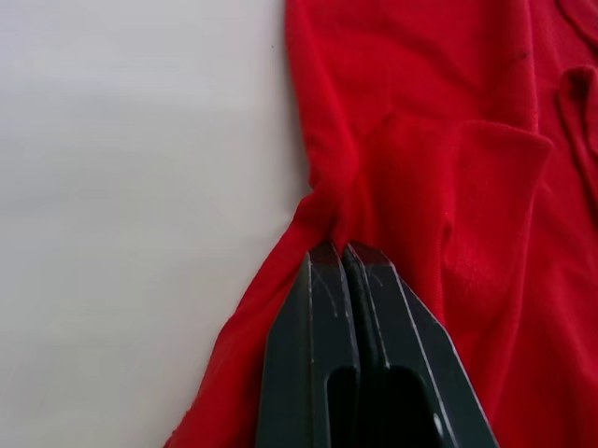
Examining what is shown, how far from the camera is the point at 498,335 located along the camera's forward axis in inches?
3.68

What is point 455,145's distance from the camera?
0.113 meters

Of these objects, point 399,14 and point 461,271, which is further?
point 399,14

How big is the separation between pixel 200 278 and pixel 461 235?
70 mm

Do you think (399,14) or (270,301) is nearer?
(270,301)

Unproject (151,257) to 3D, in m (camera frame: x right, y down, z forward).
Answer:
(-0.037, 0.009, 0.092)

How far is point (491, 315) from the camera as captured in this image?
0.094 m

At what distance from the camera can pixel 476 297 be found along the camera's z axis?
0.301 ft

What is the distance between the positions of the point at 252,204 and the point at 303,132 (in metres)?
0.029

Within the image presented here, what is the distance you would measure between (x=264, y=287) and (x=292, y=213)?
0.025 m

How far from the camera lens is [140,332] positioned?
86 millimetres

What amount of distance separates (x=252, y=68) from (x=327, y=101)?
0.102 ft

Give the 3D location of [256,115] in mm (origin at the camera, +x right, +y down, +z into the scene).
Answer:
(-14, -35, 118)

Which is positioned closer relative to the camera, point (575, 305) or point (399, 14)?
point (575, 305)

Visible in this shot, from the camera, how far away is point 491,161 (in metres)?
0.113

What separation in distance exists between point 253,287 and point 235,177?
0.033 meters

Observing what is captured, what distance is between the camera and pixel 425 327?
0.209ft

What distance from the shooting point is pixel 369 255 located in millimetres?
79

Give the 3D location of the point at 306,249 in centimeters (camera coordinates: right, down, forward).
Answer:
(0.2, 0.7, 9.4)

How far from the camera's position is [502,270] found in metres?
0.098

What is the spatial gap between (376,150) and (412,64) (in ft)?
0.174
